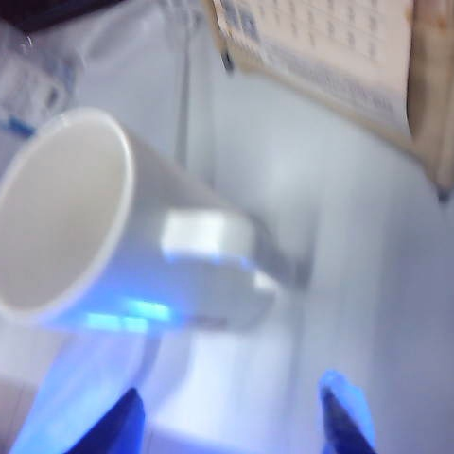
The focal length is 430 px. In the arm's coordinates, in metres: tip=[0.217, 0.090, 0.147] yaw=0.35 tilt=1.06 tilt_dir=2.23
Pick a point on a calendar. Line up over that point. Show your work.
Calendar: pixel (345, 47)
Where the gripper would land: (388, 412)
Gap right in the picture: about 0.015 m (as if seen from straight overhead; perspective puts the point's pixel left of the landing spot)
Gap up in the picture: about 0.147 m
Picture right, in the arm's axes = (cos(yaw), sin(yaw)) = (cos(0.35), sin(0.35)) = (0.939, 0.343)
Picture up, in the arm's axes = (-sin(yaw), cos(yaw)) = (-0.343, 0.939)
Move = gap right * picture right + gap up * picture up = 0.015 * (0.939, 0.343) + 0.147 * (-0.343, 0.939) = (-0.036, 0.143) m
New position = tip + move = (0.217, 0.090) + (-0.036, 0.143) = (0.181, 0.233) m
Distance to move = sqrt((-0.036)^2 + 0.143^2) = 0.147 m
Lined up already (within 0.02 m)? 0.147 >= 0.02, so no
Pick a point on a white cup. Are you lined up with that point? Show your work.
White cup: pixel (91, 234)
Where the gripper would land: (388, 412)
Gap right in the picture: about -0.107 m
Gap up in the picture: about 0.073 m
Picture right, in the arm's axes = (cos(yaw), sin(yaw)) = (cos(0.35), sin(0.35)) = (0.939, 0.343)
Picture up, in the arm's axes = (-sin(yaw), cos(yaw)) = (-0.343, 0.939)
Move = gap right * picture right + gap up * picture up = -0.107 * (0.939, 0.343) + 0.073 * (-0.343, 0.939) = (-0.126, 0.032) m
New position = tip + move = (0.217, 0.090) + (-0.126, 0.032) = (0.091, 0.122) m
Distance to move = sqrt((-0.126)^2 + 0.032^2) = 0.130 m
Lined up (within 0.02 m)? 0.130 >= 0.02, so no
